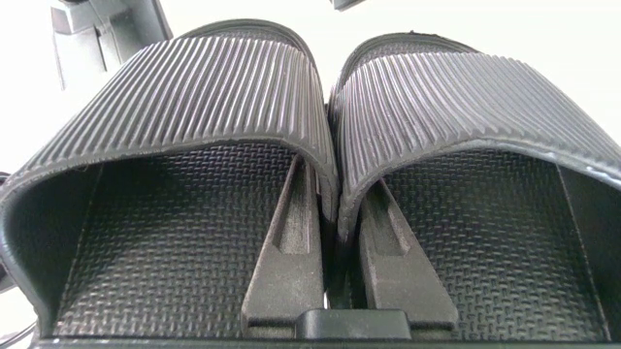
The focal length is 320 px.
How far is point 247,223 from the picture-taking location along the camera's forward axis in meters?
0.105

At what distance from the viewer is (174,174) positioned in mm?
115

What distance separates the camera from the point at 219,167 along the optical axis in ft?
0.375

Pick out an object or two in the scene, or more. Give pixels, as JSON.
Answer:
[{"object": "black slippers", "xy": [320, 126]}]

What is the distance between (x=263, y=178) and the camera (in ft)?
0.371
